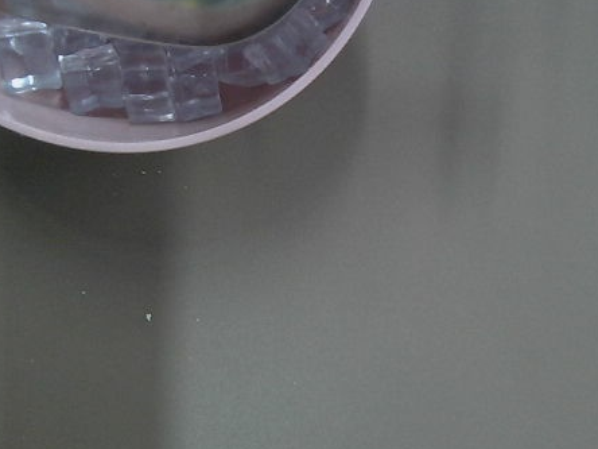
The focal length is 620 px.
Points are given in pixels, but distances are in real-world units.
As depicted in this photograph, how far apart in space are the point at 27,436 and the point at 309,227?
0.182 metres

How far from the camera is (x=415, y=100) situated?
32.4 cm

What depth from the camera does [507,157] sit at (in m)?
0.326

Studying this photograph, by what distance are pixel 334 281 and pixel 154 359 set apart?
0.103 m

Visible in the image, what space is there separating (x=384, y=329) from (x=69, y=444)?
176 millimetres

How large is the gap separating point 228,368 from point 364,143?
5.44 inches

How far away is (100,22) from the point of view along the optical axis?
24.6 cm

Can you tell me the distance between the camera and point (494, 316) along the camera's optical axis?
33.1cm

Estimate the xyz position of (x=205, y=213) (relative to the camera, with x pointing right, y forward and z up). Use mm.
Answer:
(-48, 325, 6)

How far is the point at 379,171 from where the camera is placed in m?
0.326

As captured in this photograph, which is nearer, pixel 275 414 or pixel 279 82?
pixel 279 82

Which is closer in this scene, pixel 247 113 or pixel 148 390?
pixel 247 113

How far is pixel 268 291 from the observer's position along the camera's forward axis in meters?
0.328

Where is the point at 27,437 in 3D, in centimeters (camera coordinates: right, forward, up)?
(-14.1, 33.0, -11.1)

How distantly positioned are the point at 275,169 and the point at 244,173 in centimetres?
1.6

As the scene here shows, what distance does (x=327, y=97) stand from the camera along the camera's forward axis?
0.323 metres

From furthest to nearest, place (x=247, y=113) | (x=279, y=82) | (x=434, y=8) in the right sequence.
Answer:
(x=434, y=8), (x=279, y=82), (x=247, y=113)

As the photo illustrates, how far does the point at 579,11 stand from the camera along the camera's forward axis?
0.323 metres

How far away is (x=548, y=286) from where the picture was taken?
331 mm

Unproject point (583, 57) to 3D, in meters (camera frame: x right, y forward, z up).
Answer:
(0.151, 0.324, 0.089)

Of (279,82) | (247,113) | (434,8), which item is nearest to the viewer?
(247,113)

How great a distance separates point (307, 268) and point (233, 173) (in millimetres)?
63

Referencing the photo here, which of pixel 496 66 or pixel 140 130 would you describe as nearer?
pixel 140 130
